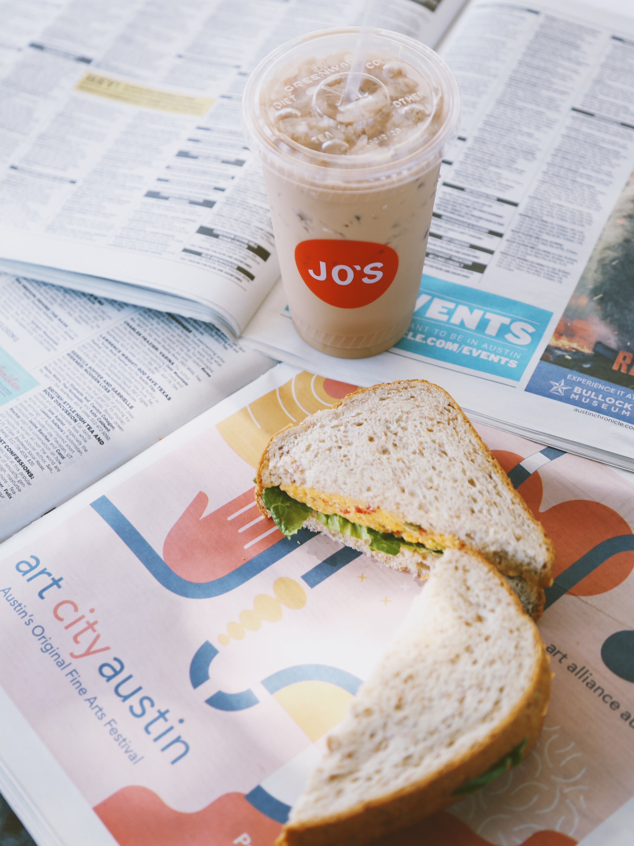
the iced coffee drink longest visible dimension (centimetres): 14.8
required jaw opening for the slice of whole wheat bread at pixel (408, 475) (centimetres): 8.5
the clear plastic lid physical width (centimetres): 9.5
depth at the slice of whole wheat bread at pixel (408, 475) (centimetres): 35.3
